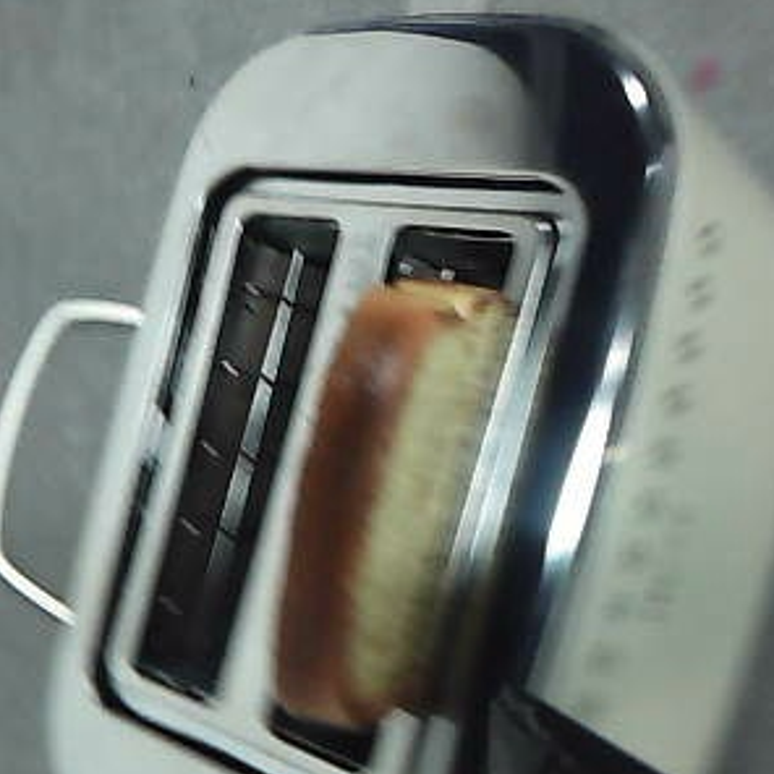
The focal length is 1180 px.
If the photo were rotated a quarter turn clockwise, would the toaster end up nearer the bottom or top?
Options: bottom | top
bottom

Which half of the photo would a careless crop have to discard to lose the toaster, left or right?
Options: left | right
right

